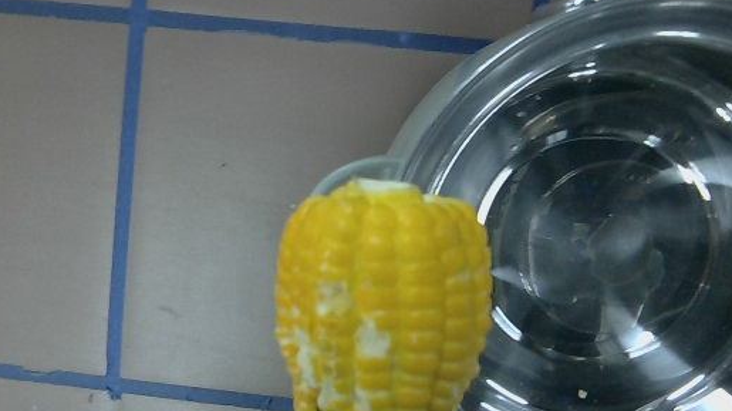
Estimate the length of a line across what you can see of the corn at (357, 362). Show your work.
Actual size ≈ 4.3 cm
Edges: (286, 360), (476, 367)
Size in the image = sqrt((476 - 286)^2 + (367 - 360)^2) = 190 px
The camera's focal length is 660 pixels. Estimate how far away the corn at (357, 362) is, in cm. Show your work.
Distance from the camera = focal length * actual size / size in the image = 660 * 4.3 / 190 = 14.9 cm
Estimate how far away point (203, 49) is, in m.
0.405
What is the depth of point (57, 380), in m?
0.440
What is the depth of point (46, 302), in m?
0.433
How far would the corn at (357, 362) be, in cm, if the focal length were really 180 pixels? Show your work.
Distance from the camera = focal length * actual size / size in the image = 180 * 4.3 / 190 = 4.1 cm
